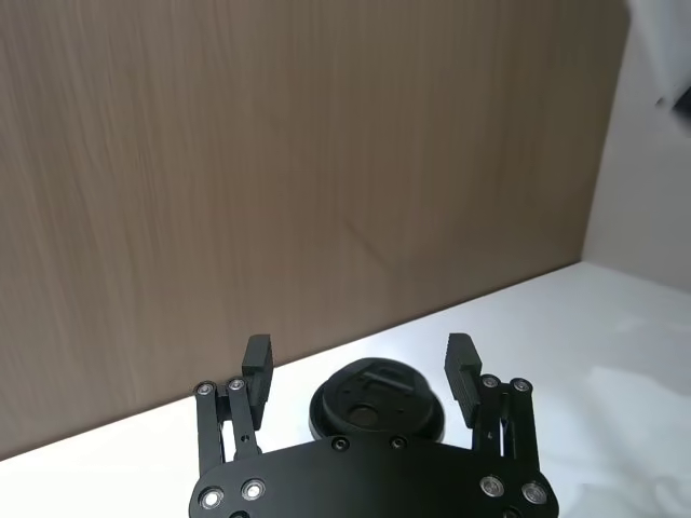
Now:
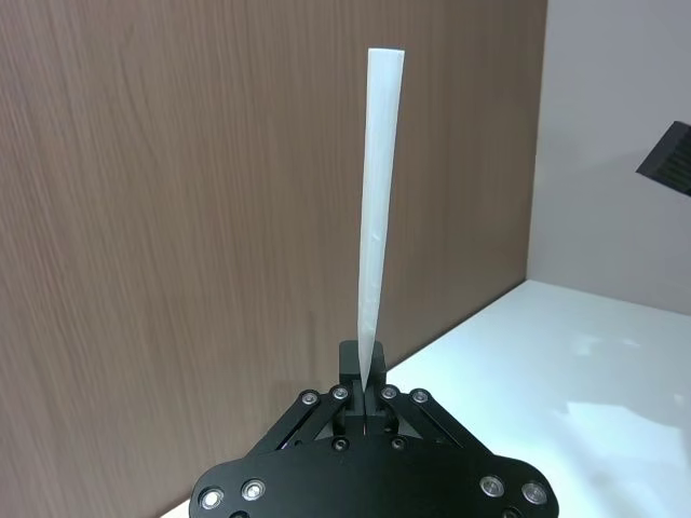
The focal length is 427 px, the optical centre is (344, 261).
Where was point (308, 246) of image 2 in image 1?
[357, 187]
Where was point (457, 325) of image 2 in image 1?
[498, 293]
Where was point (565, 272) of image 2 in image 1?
[623, 257]
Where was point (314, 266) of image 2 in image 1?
[361, 206]
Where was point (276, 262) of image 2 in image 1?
[326, 197]
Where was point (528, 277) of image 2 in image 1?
[583, 259]
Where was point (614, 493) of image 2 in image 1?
[618, 447]
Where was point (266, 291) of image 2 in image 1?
[314, 221]
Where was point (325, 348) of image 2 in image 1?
[364, 285]
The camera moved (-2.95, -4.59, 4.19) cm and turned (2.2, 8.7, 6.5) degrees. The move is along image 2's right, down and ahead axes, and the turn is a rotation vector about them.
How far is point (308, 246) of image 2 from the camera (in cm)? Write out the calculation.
In image 1: (357, 187)
Lens distortion: small
With the camera's turn undone = (357, 187) rotated by (-2.2, -8.7, -6.5) degrees = (285, 206)
Disparity in y = 206 − 246 = -40 px
Pixels from centre = 206 − 261 = -55 px
Depth = (focal length × move down − pixels from centre × move ahead) / disparity = (427 × (-4.59) − (-55) × 4.19) / (-40) = (-1959.93 − (-230.45)) / (-40) = -1729.48 / (-40) = 43.2 cm
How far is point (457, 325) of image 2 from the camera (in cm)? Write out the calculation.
In image 1: (498, 293)
Lens distortion: small
With the camera's turn undone = (498, 293) rotated by (-2.2, -8.7, -6.5) degrees = (432, 294)
Disparity in y = 294 − 325 = -31 px
Pixels from centre = 294 − 261 = 33 px
Depth = (focal length × move down − pixels from centre × move ahead) / disparity = (427 × (-4.59) − 33 × 4.19) / (-31) = (-1959.93 − 138.27) / (-31) = -2098.2 / (-31) = 67.7 cm
